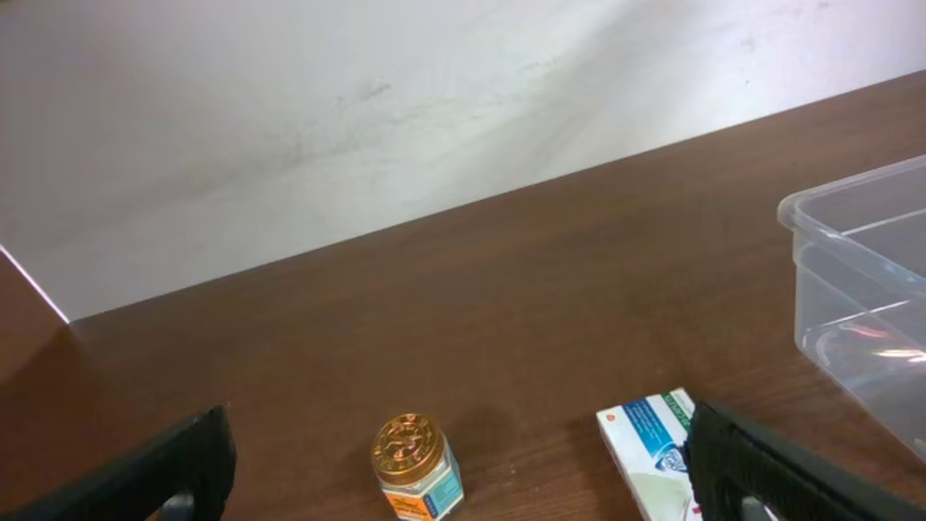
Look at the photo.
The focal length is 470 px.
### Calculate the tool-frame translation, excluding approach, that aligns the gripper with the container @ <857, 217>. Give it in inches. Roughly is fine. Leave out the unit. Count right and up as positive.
+9, -1

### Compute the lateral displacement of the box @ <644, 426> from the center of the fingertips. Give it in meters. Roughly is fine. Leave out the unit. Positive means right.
+0.10

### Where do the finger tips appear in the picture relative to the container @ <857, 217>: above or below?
below

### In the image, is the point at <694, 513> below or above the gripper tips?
below

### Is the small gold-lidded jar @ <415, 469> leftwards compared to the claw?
yes

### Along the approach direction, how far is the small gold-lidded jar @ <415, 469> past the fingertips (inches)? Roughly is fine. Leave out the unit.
4

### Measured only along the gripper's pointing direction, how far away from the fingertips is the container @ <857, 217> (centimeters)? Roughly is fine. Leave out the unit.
18

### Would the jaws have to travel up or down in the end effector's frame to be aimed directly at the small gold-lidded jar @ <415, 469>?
down

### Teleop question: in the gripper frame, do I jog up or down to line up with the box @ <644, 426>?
down

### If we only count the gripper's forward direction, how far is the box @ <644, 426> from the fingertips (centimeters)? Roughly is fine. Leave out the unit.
11

